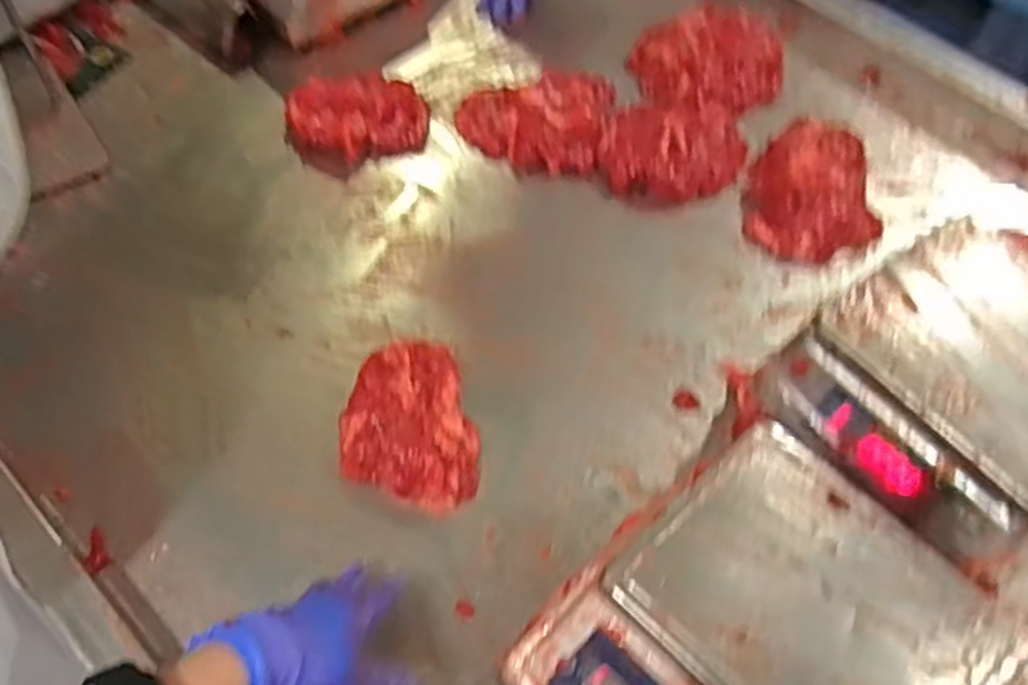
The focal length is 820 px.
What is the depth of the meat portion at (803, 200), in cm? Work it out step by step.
Opposite edges: (811, 118), (811, 266)
True size: about 14.8 cm
Size in pixels = 266 - 118 = 148 px
Distance = focal length * true size / size in pixels = 820 * 14.8 / 148 = 82.0 cm
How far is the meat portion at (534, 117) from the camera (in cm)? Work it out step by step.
Opposite edges: (454, 113), (607, 123)
True size: about 16.2 cm
Size in pixels = sqrt((607 - 454)^2 + (123 - 113)^2) = 153 px
Distance = focal length * true size / size in pixels = 820 * 16.2 / 153 = 86.8 cm
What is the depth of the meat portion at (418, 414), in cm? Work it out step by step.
Opposite edges: (418, 338), (419, 508)
True size: about 14.6 cm
Size in pixels = sqrt((419 - 418)^2 + (508 - 338)^2) = 170 px
Distance = focal length * true size / size in pixels = 820 * 14.6 / 170 = 70.4 cm
